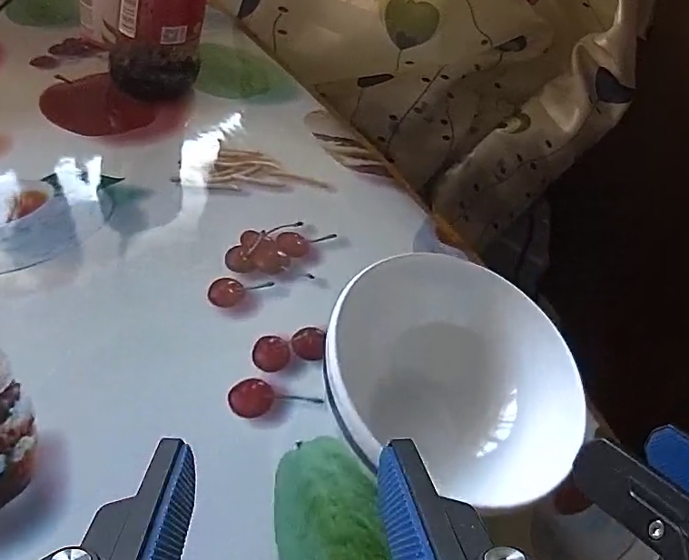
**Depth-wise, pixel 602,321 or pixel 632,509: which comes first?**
Pixel 632,509.

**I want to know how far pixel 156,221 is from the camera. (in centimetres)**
28.2 centimeters.

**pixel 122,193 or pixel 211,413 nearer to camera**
Pixel 211,413.

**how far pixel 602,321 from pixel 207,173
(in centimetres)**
83.2 centimeters.

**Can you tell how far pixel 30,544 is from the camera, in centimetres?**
16.1 centimeters.

